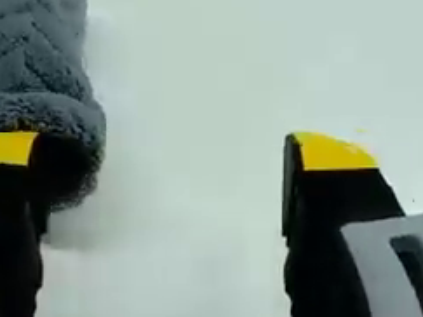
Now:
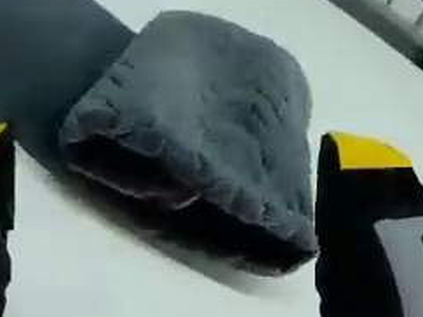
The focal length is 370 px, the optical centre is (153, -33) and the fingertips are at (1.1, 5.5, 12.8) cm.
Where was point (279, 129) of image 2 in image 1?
out of view
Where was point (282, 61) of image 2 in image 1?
out of view
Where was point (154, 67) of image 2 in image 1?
out of view
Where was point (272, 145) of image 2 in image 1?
out of view
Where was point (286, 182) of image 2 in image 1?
[2, 55]
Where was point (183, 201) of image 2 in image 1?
out of view
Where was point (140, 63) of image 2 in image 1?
out of view
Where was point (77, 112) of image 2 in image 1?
out of view
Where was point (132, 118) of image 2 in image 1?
out of view
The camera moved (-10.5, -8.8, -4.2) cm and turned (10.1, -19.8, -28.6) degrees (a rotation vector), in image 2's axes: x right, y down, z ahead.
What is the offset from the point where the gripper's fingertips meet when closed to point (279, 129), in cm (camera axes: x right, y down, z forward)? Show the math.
In image 1: out of view, so can't triangulate
Estimated depth ≈ 21.2 cm
Right of the camera ≈ 8.1 cm
Down from the camera ≈ 10.4 cm
From the fingertips = (right, down, depth) - fingertips = (8.1, 10.4, 21.2) - (1.1, 5.5, 12.8) = (7.0, 4.9, 8.4) cm
Would the fingertips close on that exact spot? no
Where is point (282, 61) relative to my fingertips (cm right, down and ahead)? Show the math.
In image 1: out of view, so can't triangulate
Estimated depth ≈ 26.3 cm
Right of the camera ≈ 9.9 cm
Down from the camera ≈ 7.1 cm
From the fingertips = (right, down, depth) - fingertips = (9.9, 7.1, 26.3) - (1.1, 5.5, 12.8) = (8.8, 1.6, 13.5) cm
Would the fingertips close on that exact spot? no
